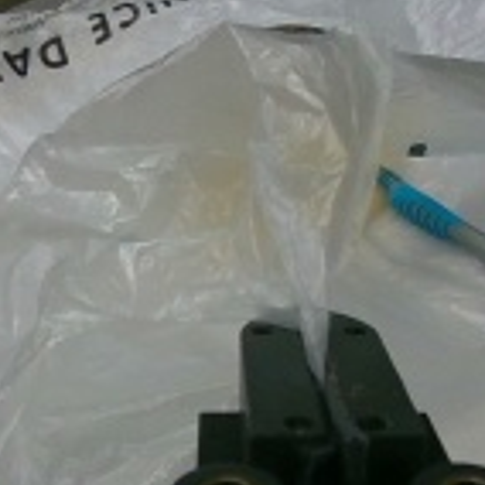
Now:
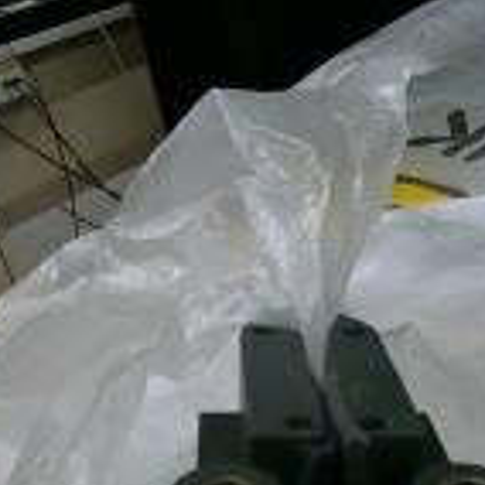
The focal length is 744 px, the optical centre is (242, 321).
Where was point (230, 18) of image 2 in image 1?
out of view
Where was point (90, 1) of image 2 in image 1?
out of view
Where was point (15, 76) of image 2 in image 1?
out of view
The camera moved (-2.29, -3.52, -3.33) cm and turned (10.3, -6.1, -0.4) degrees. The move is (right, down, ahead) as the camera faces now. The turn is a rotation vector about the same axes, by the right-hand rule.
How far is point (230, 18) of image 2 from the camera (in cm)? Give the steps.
Same point in image 1: out of view, so can't triangulate
Depth: about 139.4 cm
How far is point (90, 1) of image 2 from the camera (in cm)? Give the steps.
Same point in image 1: out of view, so can't triangulate
Depth: about 125.1 cm
